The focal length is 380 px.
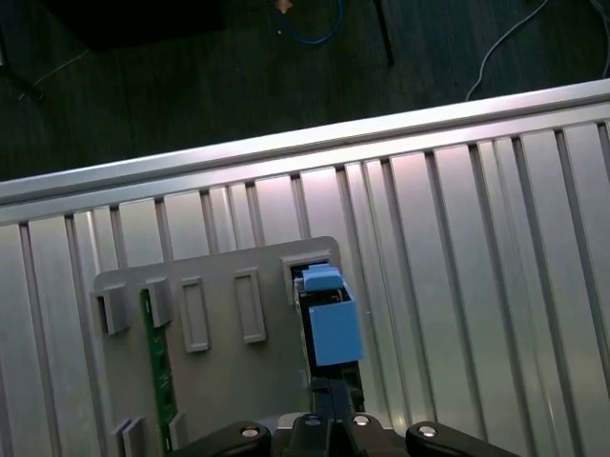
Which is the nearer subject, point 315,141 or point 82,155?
point 315,141

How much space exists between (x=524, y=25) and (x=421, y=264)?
124.9cm

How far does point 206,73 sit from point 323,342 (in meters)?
1.15

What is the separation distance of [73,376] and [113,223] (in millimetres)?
133

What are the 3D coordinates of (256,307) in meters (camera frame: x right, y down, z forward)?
(-0.039, 0.061, 0.305)

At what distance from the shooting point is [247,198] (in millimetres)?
327

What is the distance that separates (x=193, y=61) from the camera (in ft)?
3.74

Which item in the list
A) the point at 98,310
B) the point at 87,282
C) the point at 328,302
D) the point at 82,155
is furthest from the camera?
the point at 82,155

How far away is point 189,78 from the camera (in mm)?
1136

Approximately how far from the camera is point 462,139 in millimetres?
331

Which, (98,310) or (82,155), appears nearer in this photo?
(98,310)

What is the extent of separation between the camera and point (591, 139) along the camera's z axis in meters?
0.33

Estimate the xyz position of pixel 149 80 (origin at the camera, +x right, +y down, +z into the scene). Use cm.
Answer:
(-47.2, -46.1, 113.1)

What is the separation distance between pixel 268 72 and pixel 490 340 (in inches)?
41.04

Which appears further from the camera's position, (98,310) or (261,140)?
(261,140)

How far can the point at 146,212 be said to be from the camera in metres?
0.32

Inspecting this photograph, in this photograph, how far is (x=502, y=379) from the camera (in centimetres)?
32.2

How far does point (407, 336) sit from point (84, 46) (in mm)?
1291

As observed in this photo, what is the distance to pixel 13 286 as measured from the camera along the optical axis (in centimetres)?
31.7

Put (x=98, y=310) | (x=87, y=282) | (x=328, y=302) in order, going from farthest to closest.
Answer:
1. (x=87, y=282)
2. (x=98, y=310)
3. (x=328, y=302)

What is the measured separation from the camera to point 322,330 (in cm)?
16.3

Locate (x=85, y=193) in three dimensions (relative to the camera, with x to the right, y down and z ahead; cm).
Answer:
(-19.0, -3.4, 32.2)

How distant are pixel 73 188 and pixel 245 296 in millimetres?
179
